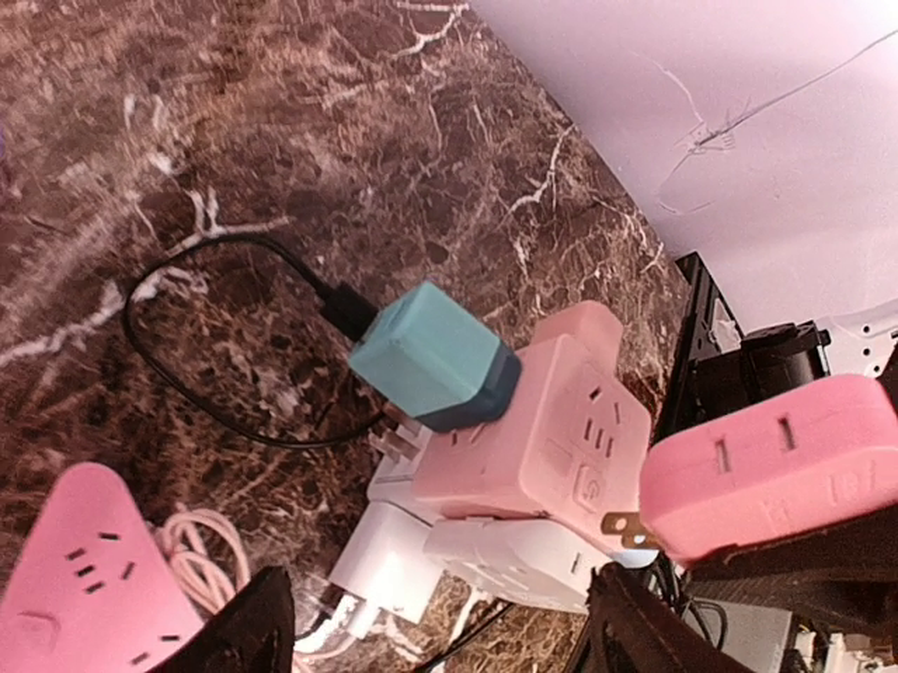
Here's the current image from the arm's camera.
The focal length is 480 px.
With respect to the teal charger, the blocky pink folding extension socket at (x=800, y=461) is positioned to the right in the frame.
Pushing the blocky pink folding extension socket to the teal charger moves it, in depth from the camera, farther
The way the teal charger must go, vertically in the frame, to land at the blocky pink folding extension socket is down.
